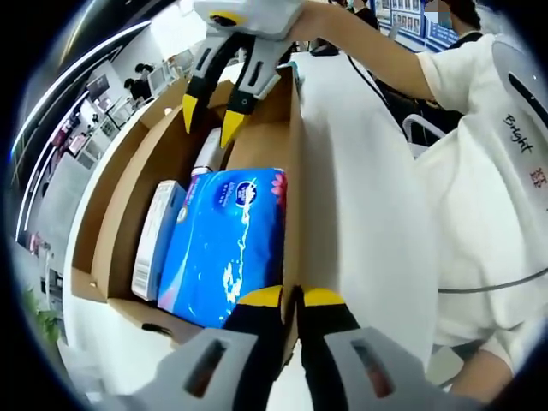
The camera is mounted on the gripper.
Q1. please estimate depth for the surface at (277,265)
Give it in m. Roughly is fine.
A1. I'd estimate 0.12 metres.

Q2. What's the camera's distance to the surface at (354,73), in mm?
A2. Its depth is about 344 millimetres.

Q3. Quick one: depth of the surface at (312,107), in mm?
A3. 281 millimetres, roughly.

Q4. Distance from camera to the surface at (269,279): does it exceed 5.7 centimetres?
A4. yes

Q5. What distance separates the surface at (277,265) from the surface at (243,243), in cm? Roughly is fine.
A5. I'd say 3 centimetres.

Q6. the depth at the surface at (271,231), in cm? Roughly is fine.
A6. It's 13 centimetres away.

